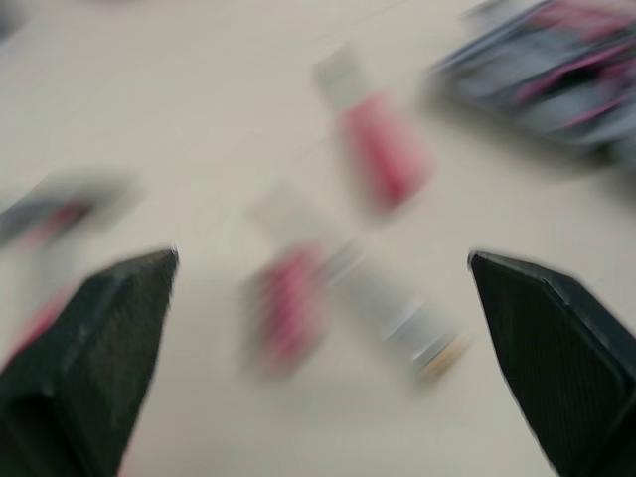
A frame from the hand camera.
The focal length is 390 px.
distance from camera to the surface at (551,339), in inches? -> 2.7
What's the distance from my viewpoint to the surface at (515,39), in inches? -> 11.4
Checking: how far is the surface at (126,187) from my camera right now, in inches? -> 9.2
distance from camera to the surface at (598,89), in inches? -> 9.3
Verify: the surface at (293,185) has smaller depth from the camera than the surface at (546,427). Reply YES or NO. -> NO.
